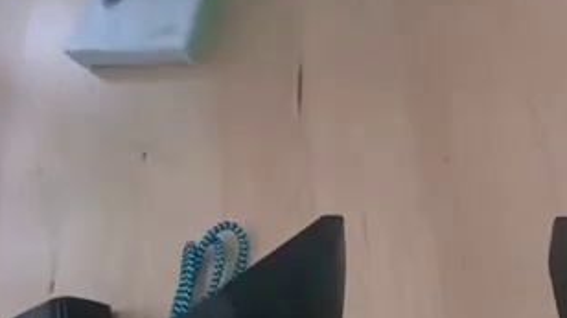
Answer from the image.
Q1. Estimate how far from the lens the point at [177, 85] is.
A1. about 32.5 cm

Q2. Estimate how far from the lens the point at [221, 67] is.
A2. about 31.4 cm

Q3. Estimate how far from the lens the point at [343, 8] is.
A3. about 29.1 cm

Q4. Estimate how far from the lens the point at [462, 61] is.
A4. about 24.7 cm

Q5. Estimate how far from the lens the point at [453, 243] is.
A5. about 21.9 cm

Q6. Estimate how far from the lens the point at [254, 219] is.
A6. about 26.7 cm

